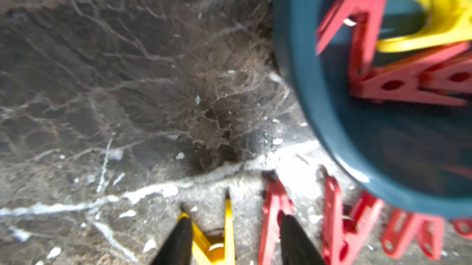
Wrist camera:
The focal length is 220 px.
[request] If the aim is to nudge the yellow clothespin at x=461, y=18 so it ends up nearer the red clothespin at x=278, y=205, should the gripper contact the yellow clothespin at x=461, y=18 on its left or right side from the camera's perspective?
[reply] right
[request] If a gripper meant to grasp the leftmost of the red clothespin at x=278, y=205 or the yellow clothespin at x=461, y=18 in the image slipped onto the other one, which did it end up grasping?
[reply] the yellow clothespin
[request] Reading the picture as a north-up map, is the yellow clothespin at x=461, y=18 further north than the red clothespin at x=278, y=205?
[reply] yes
